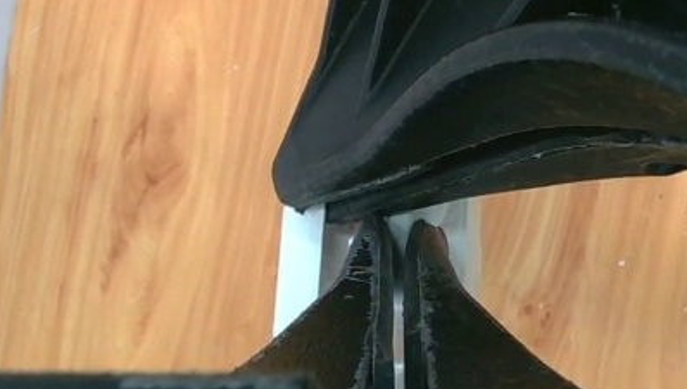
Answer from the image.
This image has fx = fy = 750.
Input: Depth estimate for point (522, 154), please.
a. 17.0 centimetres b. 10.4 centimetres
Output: b.
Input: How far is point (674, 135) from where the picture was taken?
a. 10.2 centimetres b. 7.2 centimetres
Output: b.
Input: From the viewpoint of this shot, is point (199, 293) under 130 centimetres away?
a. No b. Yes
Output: b.
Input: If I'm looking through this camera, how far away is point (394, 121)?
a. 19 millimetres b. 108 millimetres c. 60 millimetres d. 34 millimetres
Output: b.
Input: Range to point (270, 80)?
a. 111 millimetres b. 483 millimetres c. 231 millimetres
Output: b.
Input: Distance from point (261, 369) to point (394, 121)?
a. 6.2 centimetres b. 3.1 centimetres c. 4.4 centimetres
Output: c.
